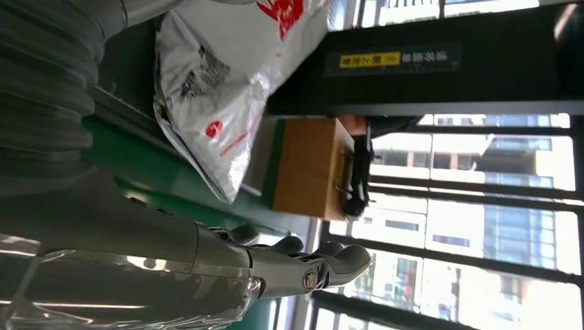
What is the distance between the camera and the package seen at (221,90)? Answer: 0.300 m.
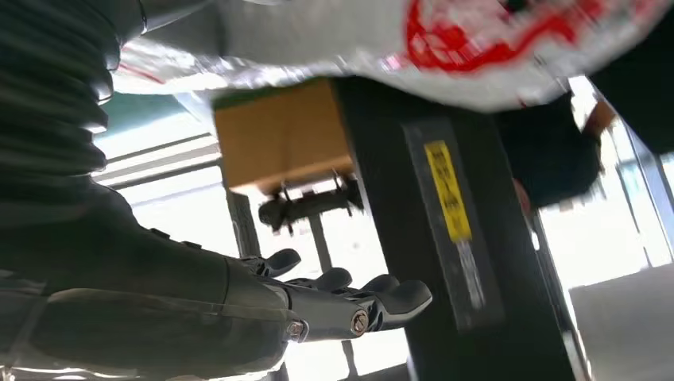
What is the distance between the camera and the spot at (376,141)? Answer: 0.337 m.
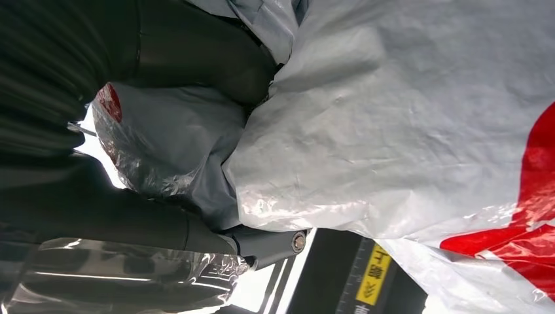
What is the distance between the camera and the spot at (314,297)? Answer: 0.296 m.
